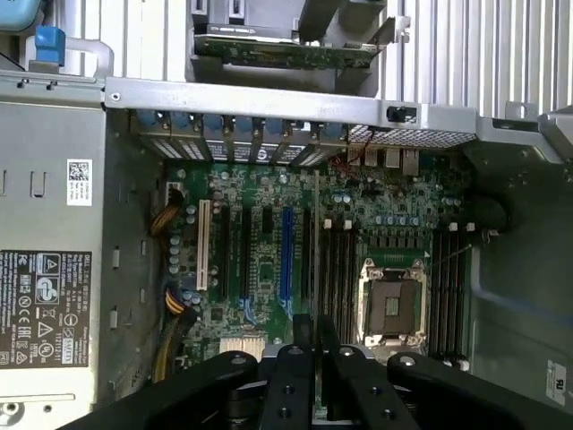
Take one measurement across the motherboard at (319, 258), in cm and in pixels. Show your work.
Physical size ≈ 27.1 cm
Edges: (168, 264), (430, 255)
Size in the image = sqrt((430 - 168)^2 + (264 - 255)^2) = 262 px
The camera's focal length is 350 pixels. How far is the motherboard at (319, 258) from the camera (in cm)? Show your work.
Depth = focal length * physical size / size in the image = 350 * 27.1 / 262 = 36.2 cm
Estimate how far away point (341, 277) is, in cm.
36.1
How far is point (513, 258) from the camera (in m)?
0.331
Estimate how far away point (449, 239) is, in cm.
37.7
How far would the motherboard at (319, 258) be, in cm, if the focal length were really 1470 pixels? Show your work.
Depth = focal length * physical size / size in the image = 1470 * 27.1 / 262 = 152.0 cm
